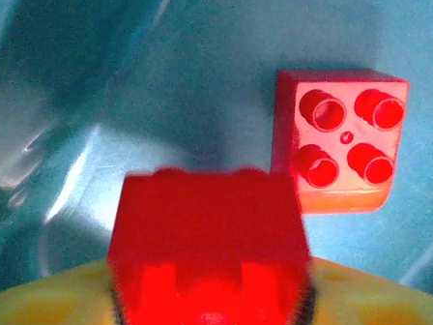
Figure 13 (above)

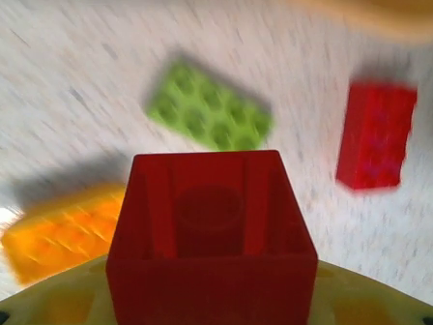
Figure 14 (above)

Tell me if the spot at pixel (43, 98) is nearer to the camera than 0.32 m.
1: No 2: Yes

2

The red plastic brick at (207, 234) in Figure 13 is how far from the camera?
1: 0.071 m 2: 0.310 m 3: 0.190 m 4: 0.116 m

1

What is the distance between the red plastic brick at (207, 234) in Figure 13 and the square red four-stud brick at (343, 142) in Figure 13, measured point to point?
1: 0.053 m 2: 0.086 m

1

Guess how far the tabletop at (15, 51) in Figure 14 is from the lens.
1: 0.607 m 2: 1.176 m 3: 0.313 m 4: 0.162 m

4

